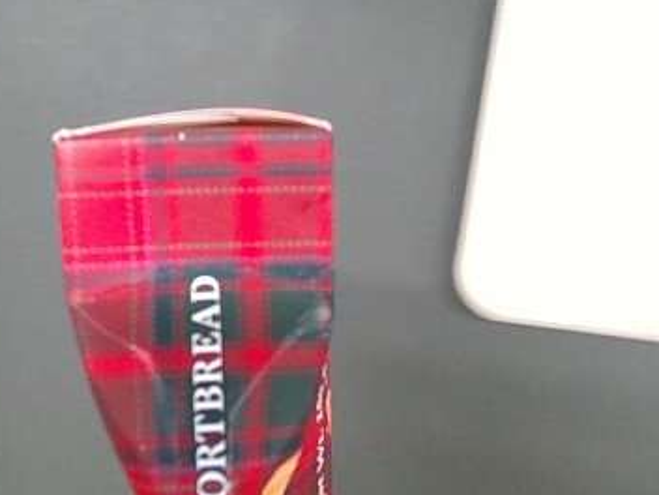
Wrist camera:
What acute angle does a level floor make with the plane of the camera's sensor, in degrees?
8
